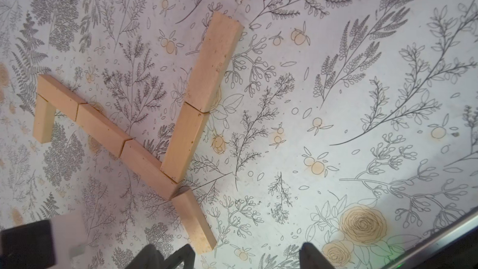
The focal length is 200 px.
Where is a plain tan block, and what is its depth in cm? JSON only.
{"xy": [223, 31], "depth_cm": 19.8}
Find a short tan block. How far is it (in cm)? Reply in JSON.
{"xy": [193, 221], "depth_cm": 25.8}
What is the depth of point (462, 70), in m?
0.15
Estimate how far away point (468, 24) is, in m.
0.15
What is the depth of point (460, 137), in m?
0.16
